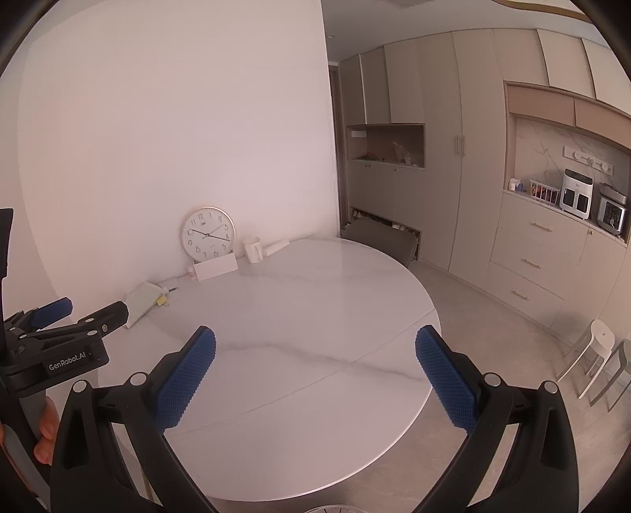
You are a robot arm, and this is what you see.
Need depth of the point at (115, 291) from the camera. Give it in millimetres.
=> 880 millimetres from the camera.
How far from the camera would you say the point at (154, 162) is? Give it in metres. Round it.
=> That's 0.81 metres.
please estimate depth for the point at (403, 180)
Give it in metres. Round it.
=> That's 2.31 metres.
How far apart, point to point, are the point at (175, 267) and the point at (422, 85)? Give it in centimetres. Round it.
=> Around 239 centimetres, point to point.
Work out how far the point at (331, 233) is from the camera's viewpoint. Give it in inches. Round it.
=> Somewhere near 56 inches.
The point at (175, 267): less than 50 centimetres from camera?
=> No
